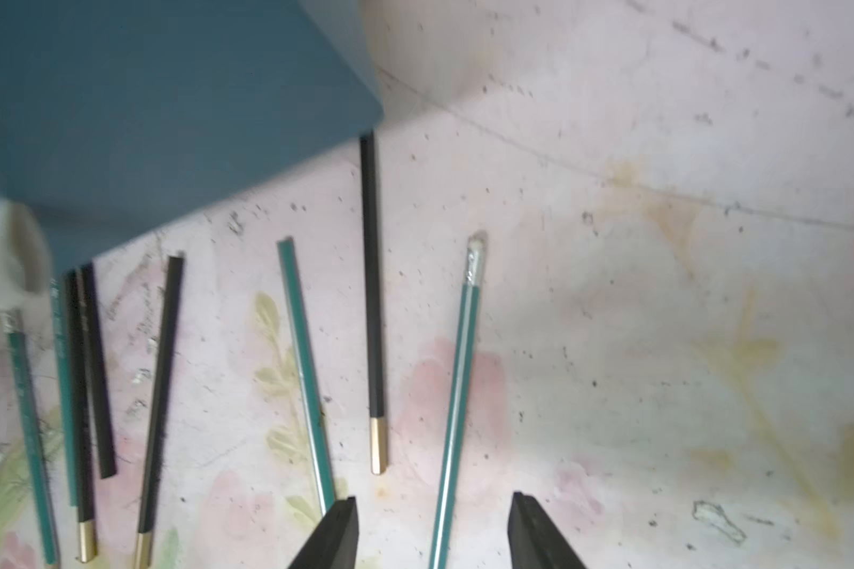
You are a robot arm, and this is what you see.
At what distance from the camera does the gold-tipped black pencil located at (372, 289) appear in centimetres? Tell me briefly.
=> That's 17 cm.
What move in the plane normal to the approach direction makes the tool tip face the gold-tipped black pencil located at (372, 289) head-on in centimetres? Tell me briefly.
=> Slide 3 cm left and 2 cm up.
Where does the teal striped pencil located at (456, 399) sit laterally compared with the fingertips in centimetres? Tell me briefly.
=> Something like 1 cm right.
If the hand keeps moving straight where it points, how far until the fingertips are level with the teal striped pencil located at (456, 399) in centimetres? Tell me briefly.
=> It's 6 cm.
